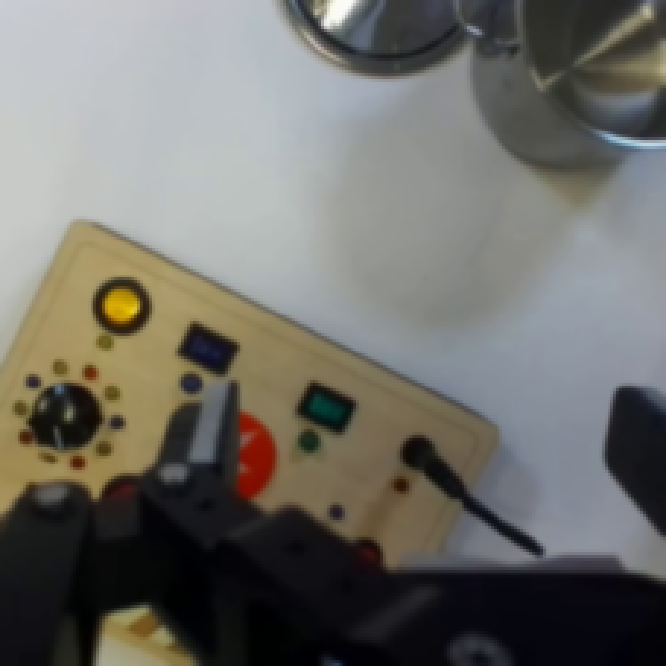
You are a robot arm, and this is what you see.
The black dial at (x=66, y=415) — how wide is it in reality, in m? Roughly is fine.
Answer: 0.03 metres
